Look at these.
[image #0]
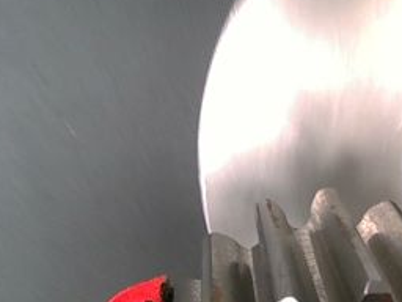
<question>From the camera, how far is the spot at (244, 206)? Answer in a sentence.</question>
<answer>Its depth is about 13.2 centimetres.</answer>
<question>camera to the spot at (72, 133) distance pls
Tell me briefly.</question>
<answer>Around 13.5 centimetres.</answer>
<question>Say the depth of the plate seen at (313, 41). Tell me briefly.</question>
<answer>About 12.2 centimetres from the camera.</answer>
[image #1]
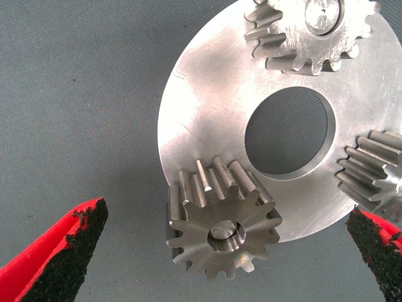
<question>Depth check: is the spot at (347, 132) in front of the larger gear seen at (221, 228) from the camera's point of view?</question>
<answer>No</answer>
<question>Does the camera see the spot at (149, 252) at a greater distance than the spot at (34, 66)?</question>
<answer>Yes</answer>
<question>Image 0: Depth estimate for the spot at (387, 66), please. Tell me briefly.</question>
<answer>Approximately 12.3 centimetres.</answer>
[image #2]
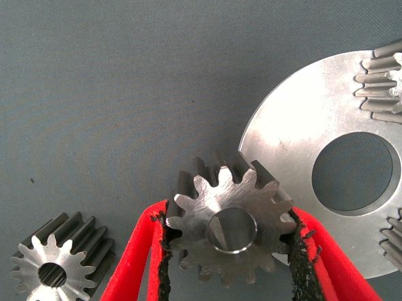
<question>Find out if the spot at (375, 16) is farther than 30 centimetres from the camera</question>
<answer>No</answer>
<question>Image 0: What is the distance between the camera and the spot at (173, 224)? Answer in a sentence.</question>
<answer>It's 14.0 centimetres away.</answer>
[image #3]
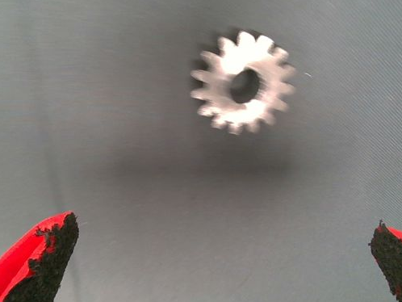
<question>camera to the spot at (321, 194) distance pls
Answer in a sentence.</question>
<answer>It's about 19.2 centimetres away.</answer>
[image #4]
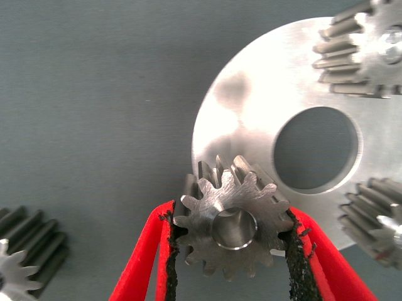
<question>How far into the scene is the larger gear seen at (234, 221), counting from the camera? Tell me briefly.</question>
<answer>Approximately 9.4 centimetres.</answer>
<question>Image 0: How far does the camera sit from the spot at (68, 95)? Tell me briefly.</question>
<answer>Looks like 13.3 centimetres.</answer>
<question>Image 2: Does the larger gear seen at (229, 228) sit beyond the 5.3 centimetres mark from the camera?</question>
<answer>Yes</answer>
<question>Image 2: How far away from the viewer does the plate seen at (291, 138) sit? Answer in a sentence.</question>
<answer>It's about 15.3 centimetres away.</answer>
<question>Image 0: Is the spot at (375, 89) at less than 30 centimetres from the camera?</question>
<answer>Yes</answer>
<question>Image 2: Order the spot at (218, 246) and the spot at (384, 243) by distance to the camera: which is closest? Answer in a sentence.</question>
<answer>The spot at (218, 246) is closer to the camera.</answer>
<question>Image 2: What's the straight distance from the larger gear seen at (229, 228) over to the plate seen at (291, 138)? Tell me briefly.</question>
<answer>Around 8.4 centimetres.</answer>
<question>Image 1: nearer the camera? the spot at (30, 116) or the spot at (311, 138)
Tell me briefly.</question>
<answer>The spot at (30, 116), it seems.</answer>
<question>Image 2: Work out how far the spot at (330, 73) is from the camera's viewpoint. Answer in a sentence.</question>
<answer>It's about 14.5 centimetres away.</answer>
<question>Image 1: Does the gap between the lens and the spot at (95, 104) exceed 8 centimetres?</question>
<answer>Yes</answer>
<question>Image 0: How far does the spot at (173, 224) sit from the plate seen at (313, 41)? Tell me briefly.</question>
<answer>Estimated: 5.1 centimetres.</answer>
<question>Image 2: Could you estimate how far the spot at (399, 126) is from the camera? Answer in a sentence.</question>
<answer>It's roughly 15.0 centimetres from the lens.</answer>
